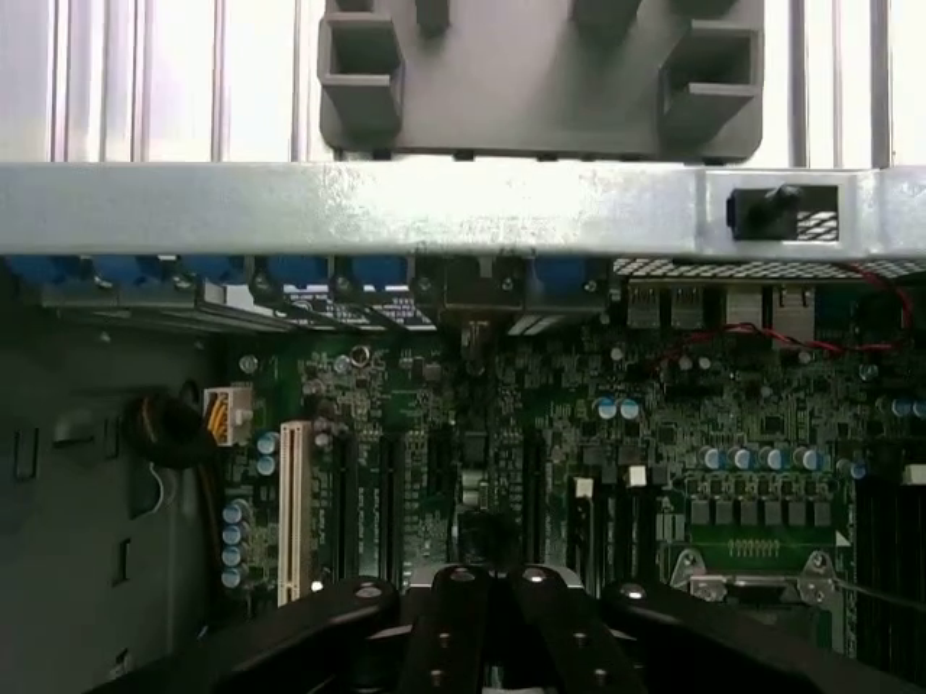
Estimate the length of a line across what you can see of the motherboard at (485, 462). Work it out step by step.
Actual size ≈ 26.7 cm
Edges: (244, 446), (856, 489)
Size in the image = √((856 - 244)² + (489 - 446)²) = 614 px
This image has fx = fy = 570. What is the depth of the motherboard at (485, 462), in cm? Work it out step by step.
Distance from the camera = focal length × actual size / size in the image = 570 × 26.7 / 614 = 24.8 cm
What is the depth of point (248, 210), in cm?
10.1
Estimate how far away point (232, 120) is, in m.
0.276
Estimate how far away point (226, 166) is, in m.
0.101
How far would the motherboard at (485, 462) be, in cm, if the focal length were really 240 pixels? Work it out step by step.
Distance from the camera = focal length × actual size / size in the image = 240 × 26.7 / 614 = 10.4 cm
